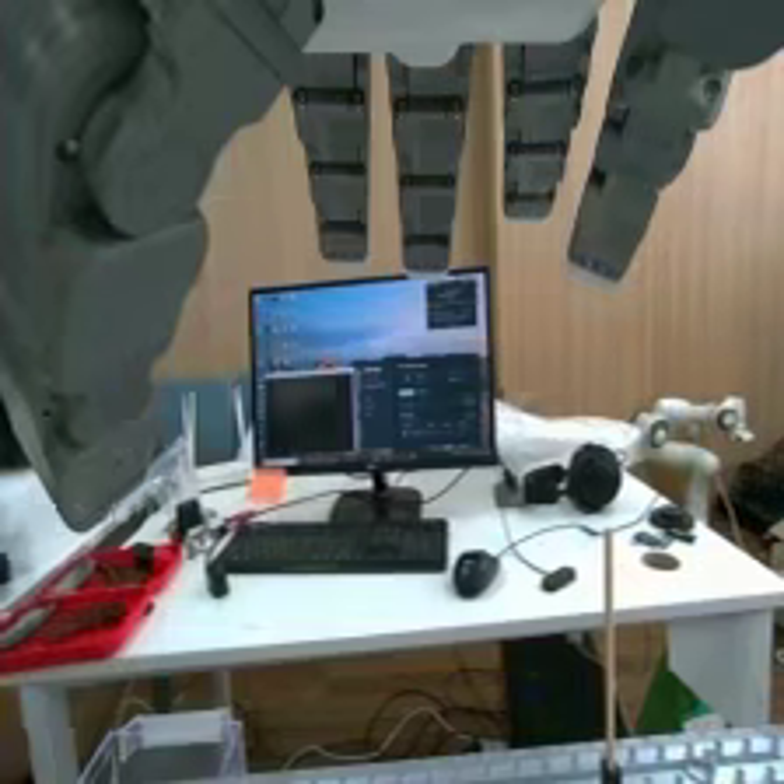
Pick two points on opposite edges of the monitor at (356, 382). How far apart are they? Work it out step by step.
Real span ≈ 54.2 cm
Endpoints: (252, 388), (493, 375)
Span in the image = √((493 − 252)² + (388 − 375)²) = 241 px
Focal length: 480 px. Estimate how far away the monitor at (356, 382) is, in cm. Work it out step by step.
Depth = focal length × real span / span in the image = 480 × 54.2 / 241 = 108.0 cm
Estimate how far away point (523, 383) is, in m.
2.679
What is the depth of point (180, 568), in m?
0.911
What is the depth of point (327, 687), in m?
1.861
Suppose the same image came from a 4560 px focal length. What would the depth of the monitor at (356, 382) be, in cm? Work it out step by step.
Depth = focal length × real span / span in the image = 4560 × 54.2 / 241 = 1025.5 cm
